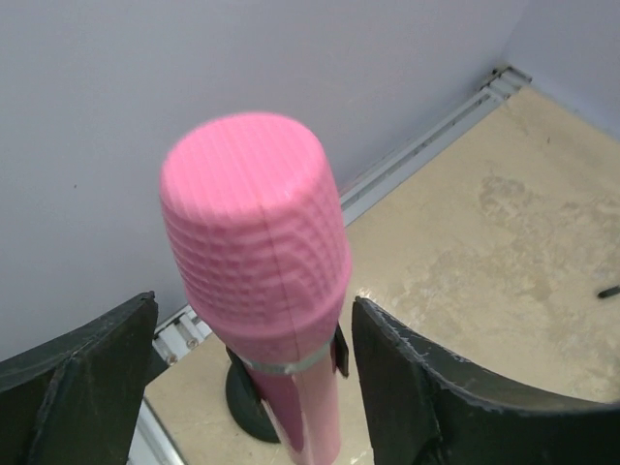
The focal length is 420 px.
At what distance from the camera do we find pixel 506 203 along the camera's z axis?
570 millimetres

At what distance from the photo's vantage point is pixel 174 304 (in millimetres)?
498

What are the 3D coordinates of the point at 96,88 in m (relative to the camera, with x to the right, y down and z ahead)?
(-0.131, -0.088, 0.245)

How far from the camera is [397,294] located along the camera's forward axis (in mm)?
502

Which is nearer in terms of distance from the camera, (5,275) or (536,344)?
(5,275)

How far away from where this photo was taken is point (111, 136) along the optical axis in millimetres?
277

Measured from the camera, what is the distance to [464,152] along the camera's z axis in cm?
61.0

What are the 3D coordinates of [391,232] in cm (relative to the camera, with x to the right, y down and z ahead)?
(10.4, 0.0, 54.3)

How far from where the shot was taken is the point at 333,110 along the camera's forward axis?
459mm

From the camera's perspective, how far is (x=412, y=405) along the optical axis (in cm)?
8.7

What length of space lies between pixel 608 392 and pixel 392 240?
27.5cm

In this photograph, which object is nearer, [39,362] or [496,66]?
[39,362]

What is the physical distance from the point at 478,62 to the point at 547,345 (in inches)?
16.73

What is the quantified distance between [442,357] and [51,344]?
0.292ft

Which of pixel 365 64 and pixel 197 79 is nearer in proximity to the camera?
pixel 197 79

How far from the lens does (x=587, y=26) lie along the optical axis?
1.973 ft

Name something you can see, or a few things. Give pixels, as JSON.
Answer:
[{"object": "pink microphone", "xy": [263, 242]}]

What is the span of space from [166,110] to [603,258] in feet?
1.761
